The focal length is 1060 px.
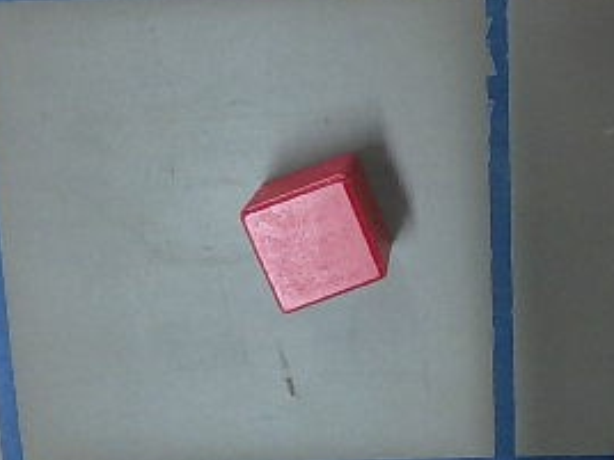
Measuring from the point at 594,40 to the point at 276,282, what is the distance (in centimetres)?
17.9

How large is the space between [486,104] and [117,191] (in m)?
0.178

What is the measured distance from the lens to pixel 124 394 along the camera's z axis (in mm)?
539

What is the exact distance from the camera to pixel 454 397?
0.518 metres

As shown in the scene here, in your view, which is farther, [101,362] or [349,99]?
[101,362]

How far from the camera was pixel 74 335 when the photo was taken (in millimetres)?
534

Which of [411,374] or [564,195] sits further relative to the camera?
[411,374]

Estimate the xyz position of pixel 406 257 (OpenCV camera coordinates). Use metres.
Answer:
(0.047, 0.013, 0.503)

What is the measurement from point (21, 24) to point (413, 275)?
0.215 m

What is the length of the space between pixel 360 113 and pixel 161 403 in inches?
6.89

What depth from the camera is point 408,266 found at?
50.4 cm

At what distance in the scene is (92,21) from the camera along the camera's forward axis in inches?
19.35

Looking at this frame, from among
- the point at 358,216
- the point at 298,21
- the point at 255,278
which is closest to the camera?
the point at 358,216

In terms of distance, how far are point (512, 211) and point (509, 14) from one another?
9.2 cm

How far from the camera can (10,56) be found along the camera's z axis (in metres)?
0.500

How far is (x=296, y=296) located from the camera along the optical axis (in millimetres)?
460

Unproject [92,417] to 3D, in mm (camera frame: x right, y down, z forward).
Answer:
(-104, 91, 544)

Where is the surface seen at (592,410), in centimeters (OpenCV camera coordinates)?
(13.8, 8.8, 51.1)

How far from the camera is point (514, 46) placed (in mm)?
470

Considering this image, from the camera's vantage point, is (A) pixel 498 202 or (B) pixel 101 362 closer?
(A) pixel 498 202

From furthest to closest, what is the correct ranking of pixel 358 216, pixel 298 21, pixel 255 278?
1. pixel 255 278
2. pixel 298 21
3. pixel 358 216

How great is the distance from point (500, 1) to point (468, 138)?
0.212ft

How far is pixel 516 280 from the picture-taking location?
1.637 feet
